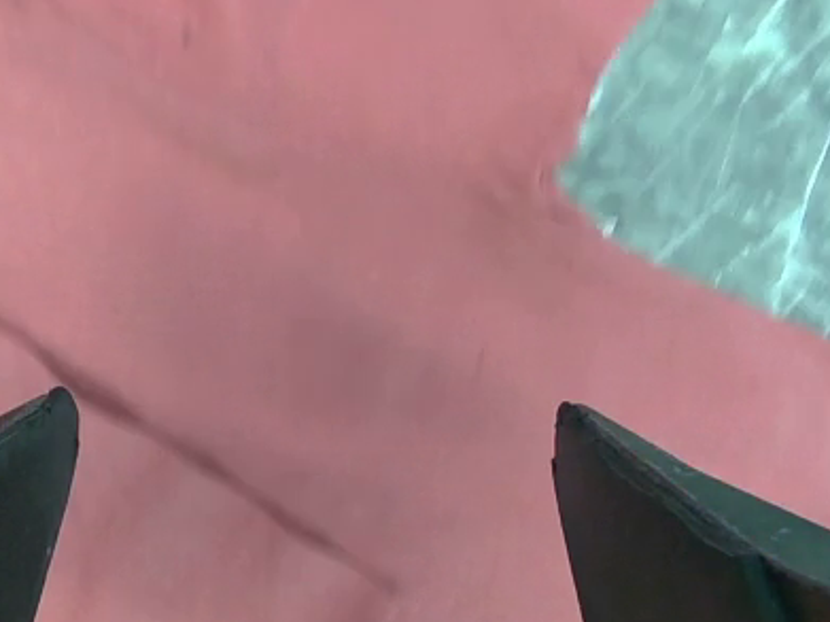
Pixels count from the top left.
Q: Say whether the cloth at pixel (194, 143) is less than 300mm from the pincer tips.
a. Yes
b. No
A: a.
